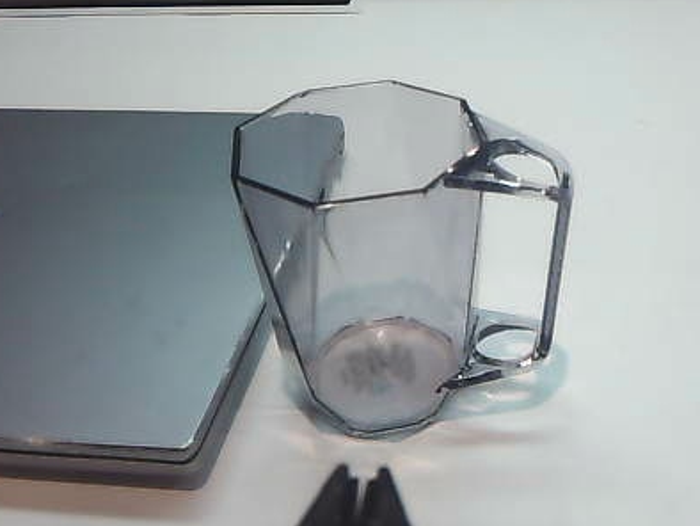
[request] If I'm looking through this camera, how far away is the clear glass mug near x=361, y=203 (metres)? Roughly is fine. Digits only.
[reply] 0.23
